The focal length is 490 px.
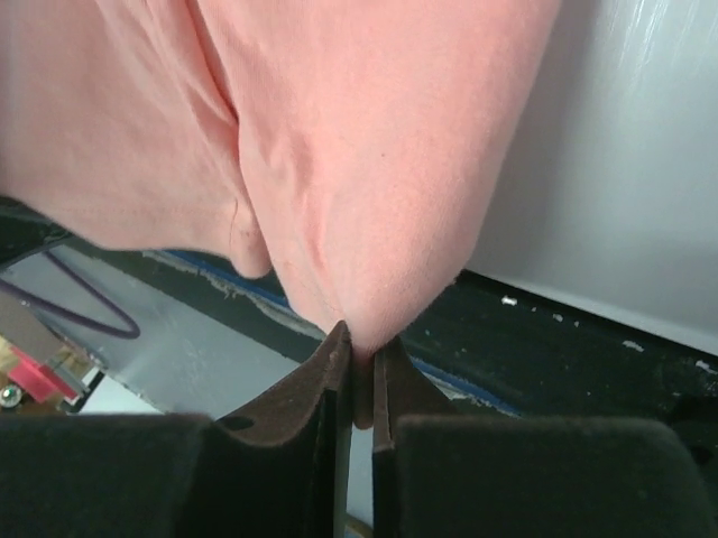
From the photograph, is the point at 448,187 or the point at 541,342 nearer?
the point at 448,187

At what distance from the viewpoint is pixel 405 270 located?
0.123m

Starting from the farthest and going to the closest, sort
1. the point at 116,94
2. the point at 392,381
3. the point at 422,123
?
the point at 116,94 > the point at 422,123 > the point at 392,381

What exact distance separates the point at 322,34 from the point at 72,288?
491 mm

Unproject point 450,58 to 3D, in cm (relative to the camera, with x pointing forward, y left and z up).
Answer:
(10.3, -2.0, 4.5)

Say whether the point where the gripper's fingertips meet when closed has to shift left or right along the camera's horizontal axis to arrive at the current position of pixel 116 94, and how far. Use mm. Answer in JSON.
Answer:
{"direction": "left", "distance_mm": 91}

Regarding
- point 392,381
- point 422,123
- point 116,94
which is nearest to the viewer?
point 392,381

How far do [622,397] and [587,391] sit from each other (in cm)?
1.1

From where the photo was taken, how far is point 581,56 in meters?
0.095

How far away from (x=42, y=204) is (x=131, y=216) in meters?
0.039

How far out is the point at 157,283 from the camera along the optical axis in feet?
1.129

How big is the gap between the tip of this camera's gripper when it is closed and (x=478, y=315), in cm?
4.4

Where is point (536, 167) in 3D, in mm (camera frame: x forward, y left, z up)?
(118, -44, 25)

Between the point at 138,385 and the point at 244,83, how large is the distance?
0.682m

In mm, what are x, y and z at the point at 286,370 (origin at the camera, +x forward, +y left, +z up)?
(313, 46, -65)

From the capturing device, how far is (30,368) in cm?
126.8

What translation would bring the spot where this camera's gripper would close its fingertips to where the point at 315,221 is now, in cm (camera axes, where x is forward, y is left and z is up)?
(0.7, 1.6, 3.3)

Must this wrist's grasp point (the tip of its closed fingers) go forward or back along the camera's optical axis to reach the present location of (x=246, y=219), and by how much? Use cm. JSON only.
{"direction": "forward", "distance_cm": 3.8}

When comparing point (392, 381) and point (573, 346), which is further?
point (573, 346)

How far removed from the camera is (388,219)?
0.123 meters

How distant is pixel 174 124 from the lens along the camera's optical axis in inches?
6.98

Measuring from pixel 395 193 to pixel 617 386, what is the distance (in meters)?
0.098

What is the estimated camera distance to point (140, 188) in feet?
0.657

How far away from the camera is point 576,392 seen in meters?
0.165

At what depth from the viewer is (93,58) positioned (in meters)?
0.177

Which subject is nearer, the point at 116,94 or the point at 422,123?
the point at 422,123

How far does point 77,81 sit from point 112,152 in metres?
0.027
